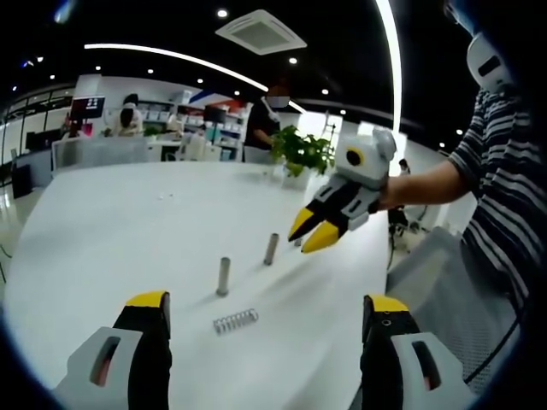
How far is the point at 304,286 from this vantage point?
0.880 ft

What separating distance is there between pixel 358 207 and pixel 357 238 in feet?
1.064

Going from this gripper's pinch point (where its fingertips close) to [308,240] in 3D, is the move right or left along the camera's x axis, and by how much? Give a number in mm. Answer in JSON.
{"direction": "right", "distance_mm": 42}

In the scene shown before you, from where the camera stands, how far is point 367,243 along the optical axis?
0.472 metres

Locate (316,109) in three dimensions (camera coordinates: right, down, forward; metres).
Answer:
(1.410, -3.126, 4.782)

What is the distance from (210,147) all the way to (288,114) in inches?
138.57

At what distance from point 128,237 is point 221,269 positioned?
21.8 cm

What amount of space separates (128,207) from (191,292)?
326 millimetres

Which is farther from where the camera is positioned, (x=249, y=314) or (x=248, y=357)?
(x=249, y=314)

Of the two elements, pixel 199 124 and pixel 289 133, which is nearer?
pixel 289 133

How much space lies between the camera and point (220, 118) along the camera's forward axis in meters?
3.527

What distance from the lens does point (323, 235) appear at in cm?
20.5

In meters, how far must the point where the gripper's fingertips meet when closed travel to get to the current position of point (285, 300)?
0.137

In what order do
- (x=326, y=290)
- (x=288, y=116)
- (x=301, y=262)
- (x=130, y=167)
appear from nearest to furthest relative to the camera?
(x=326, y=290) → (x=301, y=262) → (x=130, y=167) → (x=288, y=116)

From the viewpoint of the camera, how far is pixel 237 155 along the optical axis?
5009mm

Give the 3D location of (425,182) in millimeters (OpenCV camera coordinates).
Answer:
(284, -55, 239)

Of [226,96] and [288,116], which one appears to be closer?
[226,96]

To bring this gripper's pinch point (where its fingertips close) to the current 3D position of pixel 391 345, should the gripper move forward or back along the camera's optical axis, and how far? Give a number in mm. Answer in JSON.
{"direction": "back", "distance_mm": 69}

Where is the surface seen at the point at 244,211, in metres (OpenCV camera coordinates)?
(-0.075, -0.002, 0.506)

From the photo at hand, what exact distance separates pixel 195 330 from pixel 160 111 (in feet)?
17.205

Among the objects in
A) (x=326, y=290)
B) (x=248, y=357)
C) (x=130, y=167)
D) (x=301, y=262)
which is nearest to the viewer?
(x=248, y=357)

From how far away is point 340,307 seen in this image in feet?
0.767

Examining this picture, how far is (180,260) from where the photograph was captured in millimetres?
258

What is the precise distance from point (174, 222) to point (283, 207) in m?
0.359

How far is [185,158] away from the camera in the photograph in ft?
8.423

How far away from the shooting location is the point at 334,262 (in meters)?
0.352

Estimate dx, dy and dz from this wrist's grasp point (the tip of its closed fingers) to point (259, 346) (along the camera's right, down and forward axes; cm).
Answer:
(-1.6, 8.8, 4.2)
